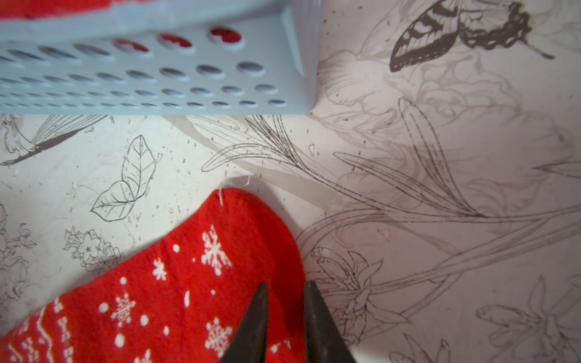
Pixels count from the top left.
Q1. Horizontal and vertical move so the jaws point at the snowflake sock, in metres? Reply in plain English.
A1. You'd go 0.071 metres left and 0.027 metres down.

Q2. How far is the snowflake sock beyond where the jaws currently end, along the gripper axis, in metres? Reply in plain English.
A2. About 0.010 metres, forward only.

